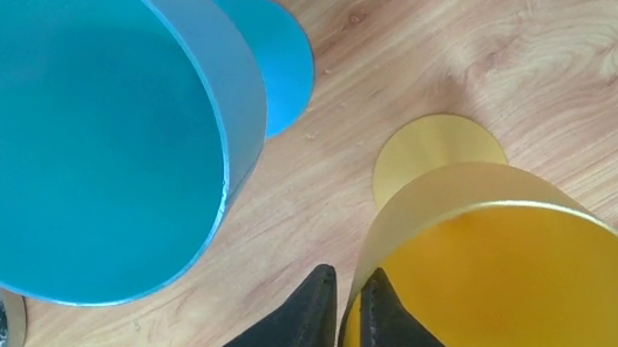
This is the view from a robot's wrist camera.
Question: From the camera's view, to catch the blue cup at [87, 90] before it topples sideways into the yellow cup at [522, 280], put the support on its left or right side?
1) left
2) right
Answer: 2

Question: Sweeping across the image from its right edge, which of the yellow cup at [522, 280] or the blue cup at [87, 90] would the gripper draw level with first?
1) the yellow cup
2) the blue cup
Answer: 1

